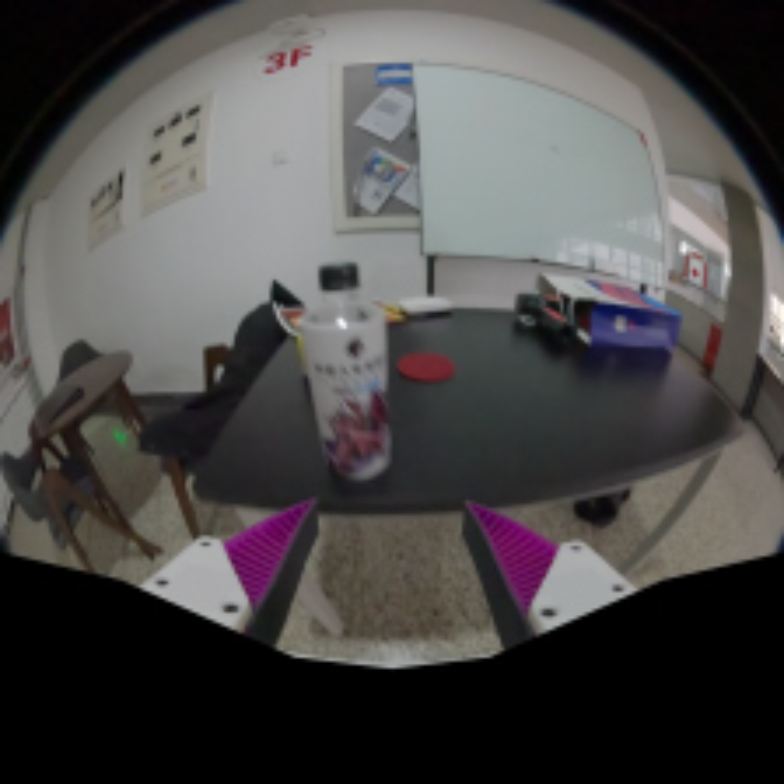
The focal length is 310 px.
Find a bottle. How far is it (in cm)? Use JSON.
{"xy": [344, 337], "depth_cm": 21.2}
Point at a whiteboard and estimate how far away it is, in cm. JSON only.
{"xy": [509, 166], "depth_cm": 81.6}
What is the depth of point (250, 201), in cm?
120.5
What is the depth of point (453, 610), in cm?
78.8
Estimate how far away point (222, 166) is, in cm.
107.1
